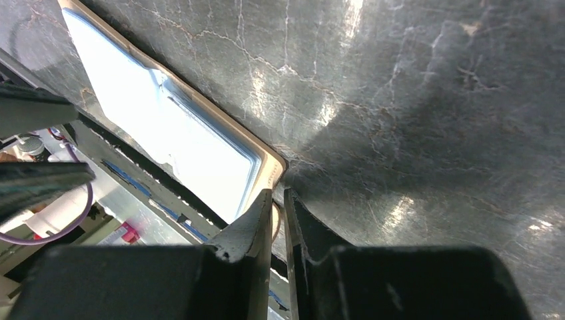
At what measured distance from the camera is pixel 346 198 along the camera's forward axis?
12.5cm

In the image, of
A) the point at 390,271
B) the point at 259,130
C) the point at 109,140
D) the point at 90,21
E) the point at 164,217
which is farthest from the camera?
the point at 164,217

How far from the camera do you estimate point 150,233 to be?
0.573 m

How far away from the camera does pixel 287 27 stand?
8.9cm

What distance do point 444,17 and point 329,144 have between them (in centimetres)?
5.6

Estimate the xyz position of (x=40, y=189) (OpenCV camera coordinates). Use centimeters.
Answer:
(-9.3, 1.1, 11.0)

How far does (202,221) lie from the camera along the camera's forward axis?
0.947 feet

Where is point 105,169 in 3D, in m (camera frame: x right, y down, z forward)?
(-0.254, 0.012, 0.413)

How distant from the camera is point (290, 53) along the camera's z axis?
3.72 inches

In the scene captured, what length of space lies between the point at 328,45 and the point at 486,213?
2.77 inches

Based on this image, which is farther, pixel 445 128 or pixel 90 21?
pixel 90 21

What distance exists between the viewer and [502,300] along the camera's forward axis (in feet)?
0.097

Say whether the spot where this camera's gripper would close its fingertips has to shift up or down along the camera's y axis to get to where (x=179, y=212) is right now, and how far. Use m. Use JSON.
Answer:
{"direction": "down", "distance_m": 0.040}

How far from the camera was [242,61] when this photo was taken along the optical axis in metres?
0.110

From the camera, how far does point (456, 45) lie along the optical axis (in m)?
0.065

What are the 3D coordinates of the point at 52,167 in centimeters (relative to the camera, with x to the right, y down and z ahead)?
(-8.8, 0.2, 11.0)

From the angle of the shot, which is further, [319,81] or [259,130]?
[259,130]

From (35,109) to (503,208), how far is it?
6.90 inches

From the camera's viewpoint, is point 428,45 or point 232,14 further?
point 232,14

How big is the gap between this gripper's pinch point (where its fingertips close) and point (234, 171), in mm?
28

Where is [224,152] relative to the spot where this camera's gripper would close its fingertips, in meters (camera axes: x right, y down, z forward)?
(-0.028, -0.022, 0.000)

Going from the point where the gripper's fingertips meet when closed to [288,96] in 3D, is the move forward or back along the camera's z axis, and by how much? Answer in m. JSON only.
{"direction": "back", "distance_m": 0.042}

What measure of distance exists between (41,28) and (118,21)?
0.133m

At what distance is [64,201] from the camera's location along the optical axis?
852 mm

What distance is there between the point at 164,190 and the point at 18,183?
20.0cm

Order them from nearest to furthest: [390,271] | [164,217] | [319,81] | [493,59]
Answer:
[390,271], [493,59], [319,81], [164,217]
